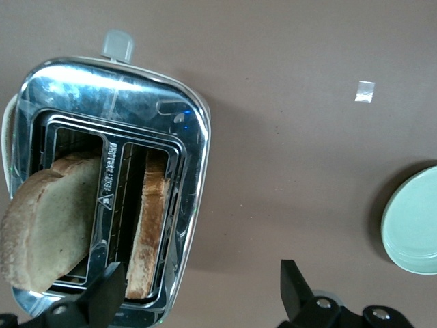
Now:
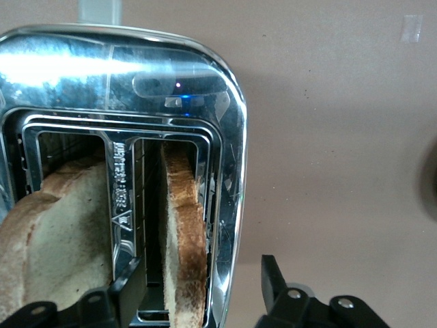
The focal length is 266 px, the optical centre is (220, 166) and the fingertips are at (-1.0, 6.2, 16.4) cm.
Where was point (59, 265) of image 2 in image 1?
[53, 225]
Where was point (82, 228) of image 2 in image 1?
[74, 203]
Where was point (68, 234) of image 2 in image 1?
[64, 204]
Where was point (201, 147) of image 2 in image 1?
[171, 156]
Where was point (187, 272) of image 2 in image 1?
[144, 240]
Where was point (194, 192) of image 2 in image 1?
[161, 187]
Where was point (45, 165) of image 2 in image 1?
[57, 151]
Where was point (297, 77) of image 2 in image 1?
[270, 115]
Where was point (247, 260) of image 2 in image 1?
[209, 267]
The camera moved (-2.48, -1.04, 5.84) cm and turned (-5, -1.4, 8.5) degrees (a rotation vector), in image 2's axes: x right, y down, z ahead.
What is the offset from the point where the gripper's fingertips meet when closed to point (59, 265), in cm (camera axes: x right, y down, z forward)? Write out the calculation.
In image 1: (53, 225)
Lens distortion: small
With the camera's turn undone = (53, 225) rotated by (5, 1.4, -8.5) degrees = (73, 223)
Shift in y = 223 − 265 = -42 px
Pixels from centre = 223 − 166 = 57 px
Depth = (focal length × move down − pixels from centre × move ahead) / shift = (266 × (-1.04) − 57 × 5.84) / (-42) = (-276.64 − 332.88) / (-42) = -609.52 / (-42) = 14.5 cm
Right of the camera = (x − centre x) × depth / focal length = (59 − 220) × 14.5 / 266 = -8.8 cm
Down from the camera = (y − centre y) × depth / focal length = (265 − 166) × 14.5 / 266 = 5.4 cm
Offset = (right, down, depth) − fingertips = (-8.8, 5.4, 14.5) − (-1.0, 6.2, 16.4) = (-7.8, -0.8, -1.9) cm
Between the fingers? no
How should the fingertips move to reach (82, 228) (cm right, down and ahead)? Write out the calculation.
In image 1: (74, 203)
Lens distortion: small
With the camera's turn undone = (74, 203) rotated by (5, 1.4, -8.5) degrees = (89, 199)
Shift in y = 199 − 228 = -29 px
Pixels from centre = 199 − 166 = 33 px
Depth = (focal length × move down − pixels from centre × move ahead) / shift = (266 × (-1.04) − 33 × 5.84) / (-29) = (-276.64 − 192.72) / (-29) = -469.36 / (-29) = 16.2 cm
Right of the camera = (x − centre x) × depth / focal length = (82 − 220) × 16.2 / 266 = -8.4 cm
Down from the camera = (y − centre y) × depth / focal length = (228 − 166) × 16.2 / 266 = 3.8 cm
Offset = (right, down, depth) − fingertips = (-8.4, 3.8, 16.2) − (-1.0, 6.2, 16.4) = (-7.4, -2.4, -0.2) cm
Between the fingers? no
